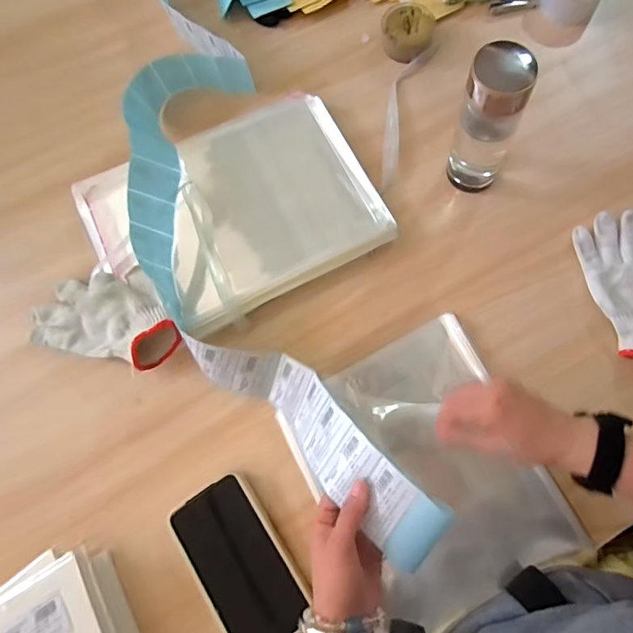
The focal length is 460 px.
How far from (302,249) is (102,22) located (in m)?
0.47

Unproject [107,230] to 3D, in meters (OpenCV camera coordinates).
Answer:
(-0.246, -0.109, 0.603)

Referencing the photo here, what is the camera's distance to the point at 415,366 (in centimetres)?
52.6

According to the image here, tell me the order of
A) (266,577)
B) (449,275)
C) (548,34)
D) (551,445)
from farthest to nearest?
1. (548,34)
2. (449,275)
3. (266,577)
4. (551,445)

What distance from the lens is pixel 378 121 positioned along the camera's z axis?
608mm

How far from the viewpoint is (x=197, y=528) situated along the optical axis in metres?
0.51

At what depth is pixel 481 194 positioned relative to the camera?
565 millimetres

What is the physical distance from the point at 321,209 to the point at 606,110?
1.377ft

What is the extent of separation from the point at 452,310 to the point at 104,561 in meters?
0.44

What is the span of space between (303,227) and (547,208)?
1.048 ft

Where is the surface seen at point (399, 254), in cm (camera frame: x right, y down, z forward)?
(10.9, -8.1, 56.6)

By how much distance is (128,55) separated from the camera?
0.70 meters

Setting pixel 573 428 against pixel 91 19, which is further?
pixel 91 19

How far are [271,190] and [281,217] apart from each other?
0.134 feet

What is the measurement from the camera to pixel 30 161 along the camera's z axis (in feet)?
2.26

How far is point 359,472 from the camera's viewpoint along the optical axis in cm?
41.0

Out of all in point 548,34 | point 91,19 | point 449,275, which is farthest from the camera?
point 91,19

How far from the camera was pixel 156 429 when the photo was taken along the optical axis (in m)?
0.57

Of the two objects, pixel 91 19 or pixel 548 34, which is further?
pixel 91 19

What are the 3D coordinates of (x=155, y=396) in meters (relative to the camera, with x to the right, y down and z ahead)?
(-0.174, 0.086, 0.571)

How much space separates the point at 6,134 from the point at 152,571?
23.16 inches

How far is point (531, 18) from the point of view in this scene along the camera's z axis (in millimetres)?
616

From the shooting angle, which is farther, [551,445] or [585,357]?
[585,357]
